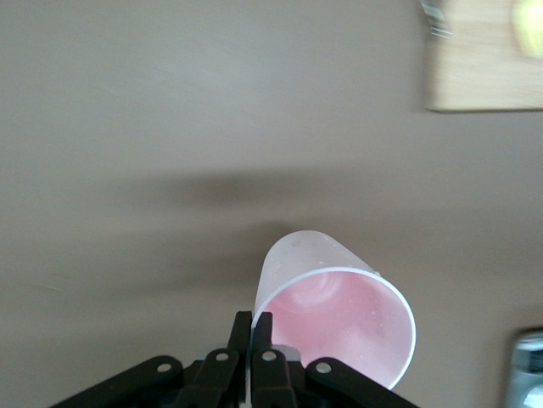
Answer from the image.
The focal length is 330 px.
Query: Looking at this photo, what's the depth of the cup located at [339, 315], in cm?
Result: 21.0 centimeters
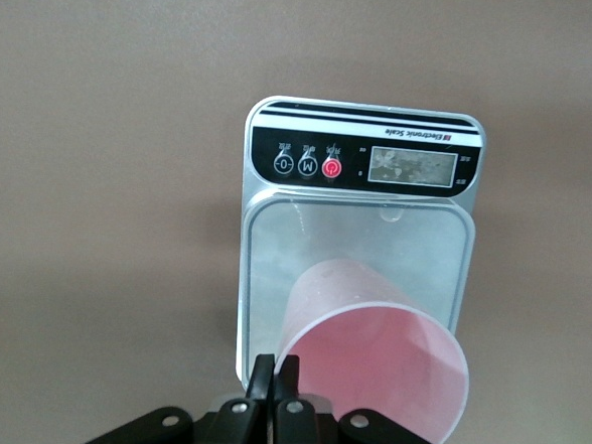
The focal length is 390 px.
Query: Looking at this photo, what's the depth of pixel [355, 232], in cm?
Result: 23.7 centimeters
